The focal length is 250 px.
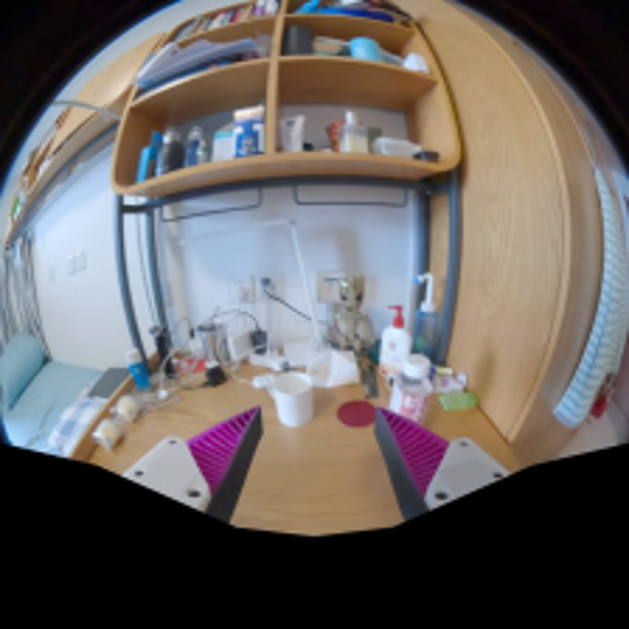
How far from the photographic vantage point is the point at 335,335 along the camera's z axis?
2.160ft

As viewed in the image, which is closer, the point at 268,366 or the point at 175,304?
the point at 268,366

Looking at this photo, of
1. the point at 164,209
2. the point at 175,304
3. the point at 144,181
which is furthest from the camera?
the point at 175,304

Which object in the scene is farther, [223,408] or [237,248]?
[237,248]

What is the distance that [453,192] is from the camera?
0.458 meters

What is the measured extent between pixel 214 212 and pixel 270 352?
0.430m

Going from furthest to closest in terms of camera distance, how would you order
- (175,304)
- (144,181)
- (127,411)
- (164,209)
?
1. (175,304)
2. (164,209)
3. (127,411)
4. (144,181)

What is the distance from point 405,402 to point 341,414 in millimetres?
200

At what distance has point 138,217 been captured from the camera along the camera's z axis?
1.978ft

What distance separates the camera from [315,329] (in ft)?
2.329

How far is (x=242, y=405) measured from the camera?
0.515 metres

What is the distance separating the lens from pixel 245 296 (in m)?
0.719

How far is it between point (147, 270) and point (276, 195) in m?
0.484

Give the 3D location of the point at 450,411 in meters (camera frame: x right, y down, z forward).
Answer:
(0.298, 0.215, 0.451)

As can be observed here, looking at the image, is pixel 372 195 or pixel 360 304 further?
pixel 372 195

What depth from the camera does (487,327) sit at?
435 millimetres

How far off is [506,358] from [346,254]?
0.516 metres

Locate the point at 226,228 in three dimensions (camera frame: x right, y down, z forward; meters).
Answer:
(-0.262, -0.249, 0.658)

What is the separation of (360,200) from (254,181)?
317mm

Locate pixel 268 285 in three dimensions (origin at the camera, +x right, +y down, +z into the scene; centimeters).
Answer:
(-13.8, -8.4, 70.9)

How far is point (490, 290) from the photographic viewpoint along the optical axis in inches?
16.52

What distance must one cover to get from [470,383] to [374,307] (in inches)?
15.06

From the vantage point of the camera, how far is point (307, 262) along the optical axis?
70.8 centimetres
